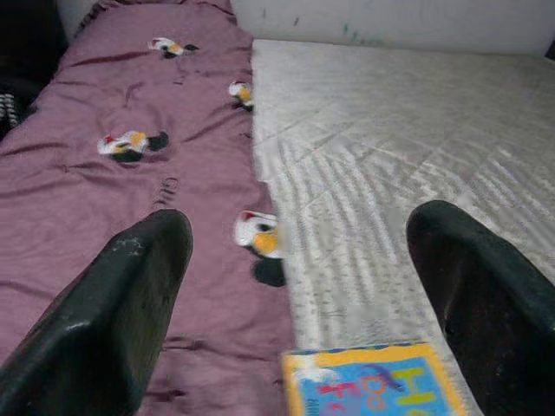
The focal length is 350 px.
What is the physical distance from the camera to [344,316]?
45.3cm

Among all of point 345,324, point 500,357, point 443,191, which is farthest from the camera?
point 443,191

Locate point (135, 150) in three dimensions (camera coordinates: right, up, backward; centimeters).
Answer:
(-25.7, 10.2, -62.9)

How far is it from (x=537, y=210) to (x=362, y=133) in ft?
1.222

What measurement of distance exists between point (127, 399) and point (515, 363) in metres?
0.072

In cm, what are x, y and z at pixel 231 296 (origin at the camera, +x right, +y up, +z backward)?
(-5.9, -10.9, -43.3)

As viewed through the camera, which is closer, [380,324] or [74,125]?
[380,324]

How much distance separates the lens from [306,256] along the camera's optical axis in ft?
1.717

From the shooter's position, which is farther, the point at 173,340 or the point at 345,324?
the point at 345,324

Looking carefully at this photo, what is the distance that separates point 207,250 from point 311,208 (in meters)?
0.202

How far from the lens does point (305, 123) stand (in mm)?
823

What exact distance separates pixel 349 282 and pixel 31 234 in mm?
441

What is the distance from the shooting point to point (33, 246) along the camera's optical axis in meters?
0.464

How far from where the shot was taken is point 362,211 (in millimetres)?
608

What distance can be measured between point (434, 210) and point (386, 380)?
1.170 feet

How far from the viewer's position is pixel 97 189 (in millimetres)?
555

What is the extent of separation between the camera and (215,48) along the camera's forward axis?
3.346 feet

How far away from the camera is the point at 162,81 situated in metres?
0.847

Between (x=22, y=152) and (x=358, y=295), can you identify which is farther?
(x=22, y=152)

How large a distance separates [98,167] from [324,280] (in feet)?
1.355

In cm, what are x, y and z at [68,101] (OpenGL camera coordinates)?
(-45.2, 22.7, -75.4)

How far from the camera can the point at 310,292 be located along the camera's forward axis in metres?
0.475

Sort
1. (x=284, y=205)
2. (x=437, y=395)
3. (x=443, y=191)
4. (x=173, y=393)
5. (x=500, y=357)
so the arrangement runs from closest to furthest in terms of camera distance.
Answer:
1. (x=500, y=357)
2. (x=173, y=393)
3. (x=437, y=395)
4. (x=284, y=205)
5. (x=443, y=191)
